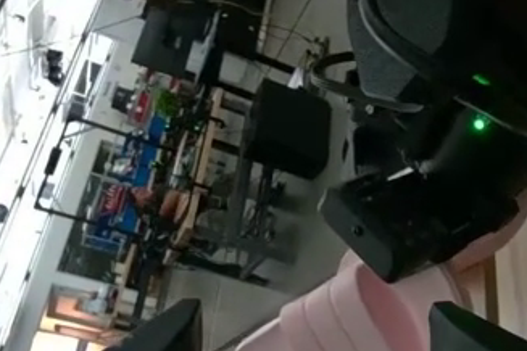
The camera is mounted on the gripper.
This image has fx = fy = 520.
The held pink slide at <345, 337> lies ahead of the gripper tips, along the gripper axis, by 7.8 inches.
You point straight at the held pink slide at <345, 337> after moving 1.3 inches to the right and 4.8 inches down.
